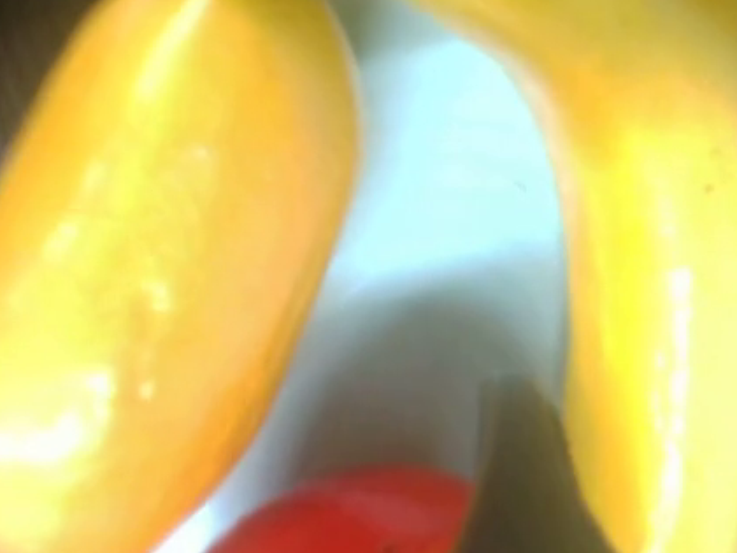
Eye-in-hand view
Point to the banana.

(648,165)

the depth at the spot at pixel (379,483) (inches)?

7.6 in

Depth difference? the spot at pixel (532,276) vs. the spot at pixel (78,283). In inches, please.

2.4 in

